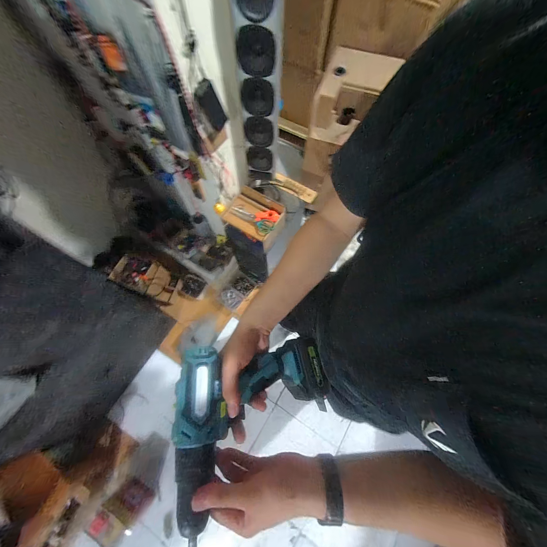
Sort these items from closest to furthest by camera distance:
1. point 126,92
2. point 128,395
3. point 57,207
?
point 126,92 < point 57,207 < point 128,395

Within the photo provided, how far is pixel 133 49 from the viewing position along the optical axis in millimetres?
555

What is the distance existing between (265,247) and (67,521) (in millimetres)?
1537

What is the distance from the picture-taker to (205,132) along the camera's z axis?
0.713m

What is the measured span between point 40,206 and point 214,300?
0.979 m

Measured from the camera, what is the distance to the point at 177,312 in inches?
58.91

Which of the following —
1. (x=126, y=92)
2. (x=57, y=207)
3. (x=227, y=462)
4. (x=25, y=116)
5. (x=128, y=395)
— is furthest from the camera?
(x=128, y=395)

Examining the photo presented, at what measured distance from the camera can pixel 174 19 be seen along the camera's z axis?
490 mm

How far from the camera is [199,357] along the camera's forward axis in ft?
1.008

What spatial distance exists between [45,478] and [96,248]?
1.126 m

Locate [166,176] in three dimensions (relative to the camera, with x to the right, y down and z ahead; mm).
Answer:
(-516, -468, 1112)

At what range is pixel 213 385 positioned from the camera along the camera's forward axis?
0.992ft

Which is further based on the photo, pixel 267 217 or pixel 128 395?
pixel 128 395

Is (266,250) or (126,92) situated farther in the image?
(266,250)

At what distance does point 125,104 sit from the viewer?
0.773m

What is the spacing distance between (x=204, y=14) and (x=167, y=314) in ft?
4.536

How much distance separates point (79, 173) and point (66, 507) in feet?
5.161

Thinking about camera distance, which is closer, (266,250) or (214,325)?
(266,250)

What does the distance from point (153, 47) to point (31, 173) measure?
38.85 inches

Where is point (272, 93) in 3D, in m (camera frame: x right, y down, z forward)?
(-0.004, -0.576, 0.741)

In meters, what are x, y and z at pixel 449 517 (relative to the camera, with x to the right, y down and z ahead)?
(0.195, 0.271, 0.257)

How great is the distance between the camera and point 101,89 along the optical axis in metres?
0.759

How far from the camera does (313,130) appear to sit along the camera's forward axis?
46.59 inches
